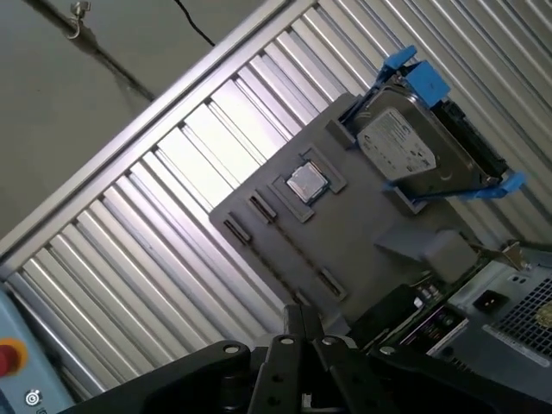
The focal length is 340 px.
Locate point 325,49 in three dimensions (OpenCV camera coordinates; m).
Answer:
(0.054, -0.177, 0.372)

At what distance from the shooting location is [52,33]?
3.530 feet

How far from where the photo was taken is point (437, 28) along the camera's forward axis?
0.373 m

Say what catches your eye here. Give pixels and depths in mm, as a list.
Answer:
- silver boxy hard drive [405,151]: 281 mm
- flat grey plastic holder [346,241]: 368 mm
- ram [418,311]: 296 mm
- small square silver processor chip [304,181]: 356 mm

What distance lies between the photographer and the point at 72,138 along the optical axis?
3.496ft

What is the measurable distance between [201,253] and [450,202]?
28.2cm

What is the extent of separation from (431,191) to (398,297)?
0.340ft

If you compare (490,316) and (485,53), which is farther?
(485,53)

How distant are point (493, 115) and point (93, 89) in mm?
1118

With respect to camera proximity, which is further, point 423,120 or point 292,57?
point 292,57

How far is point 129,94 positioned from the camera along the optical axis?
3.507ft

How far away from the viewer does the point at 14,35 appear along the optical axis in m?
1.070

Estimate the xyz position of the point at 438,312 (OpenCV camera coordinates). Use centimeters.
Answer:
(17.4, 10.9, 36.3)

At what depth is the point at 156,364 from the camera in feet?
1.206

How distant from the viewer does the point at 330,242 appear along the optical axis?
368 millimetres

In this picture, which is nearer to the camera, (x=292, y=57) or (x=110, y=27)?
(x=292, y=57)

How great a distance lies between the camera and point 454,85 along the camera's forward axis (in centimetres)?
37.5

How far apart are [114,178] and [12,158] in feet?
3.177
